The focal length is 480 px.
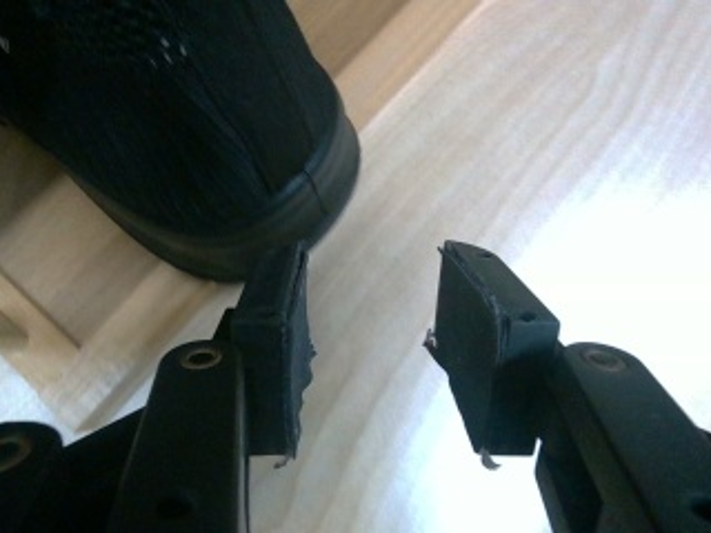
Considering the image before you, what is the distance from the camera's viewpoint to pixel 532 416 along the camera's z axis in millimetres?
80

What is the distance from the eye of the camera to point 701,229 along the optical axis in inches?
7.76

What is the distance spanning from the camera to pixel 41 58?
111mm

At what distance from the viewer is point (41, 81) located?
11.5 cm

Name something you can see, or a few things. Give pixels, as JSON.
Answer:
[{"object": "black mesh shoe", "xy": [158, 109]}]

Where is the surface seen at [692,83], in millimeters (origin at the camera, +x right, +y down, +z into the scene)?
(143, -78, 212)

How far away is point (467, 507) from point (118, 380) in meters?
0.131

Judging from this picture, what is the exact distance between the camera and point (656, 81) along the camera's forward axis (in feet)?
0.693

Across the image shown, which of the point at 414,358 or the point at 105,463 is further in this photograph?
the point at 414,358

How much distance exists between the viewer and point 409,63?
0.204 m

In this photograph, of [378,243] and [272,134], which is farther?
[378,243]

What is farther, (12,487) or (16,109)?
(16,109)

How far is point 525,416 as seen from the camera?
0.081 m

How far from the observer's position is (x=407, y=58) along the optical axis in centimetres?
20.3

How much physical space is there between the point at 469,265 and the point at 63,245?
159mm

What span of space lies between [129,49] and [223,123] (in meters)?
0.024

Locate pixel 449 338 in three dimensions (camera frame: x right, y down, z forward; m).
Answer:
(0.019, 0.015, 0.099)

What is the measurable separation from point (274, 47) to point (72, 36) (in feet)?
0.146
